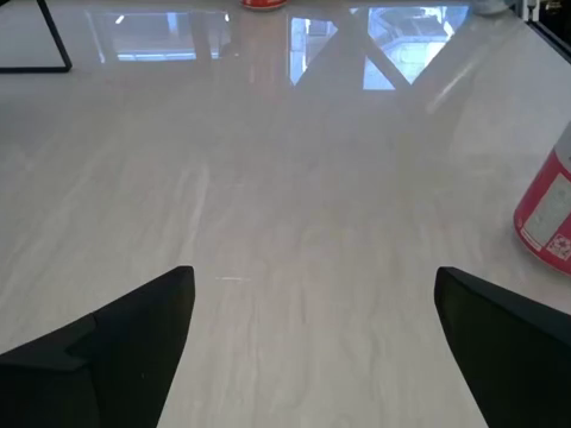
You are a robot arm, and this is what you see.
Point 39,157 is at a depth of twenty-nine centimetres.
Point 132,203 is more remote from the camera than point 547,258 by four centimetres.
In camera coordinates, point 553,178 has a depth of twenty centimetres.
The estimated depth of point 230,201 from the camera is twenty-six centimetres.
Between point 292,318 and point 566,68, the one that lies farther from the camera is point 566,68.
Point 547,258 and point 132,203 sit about twenty-five centimetres from each other.
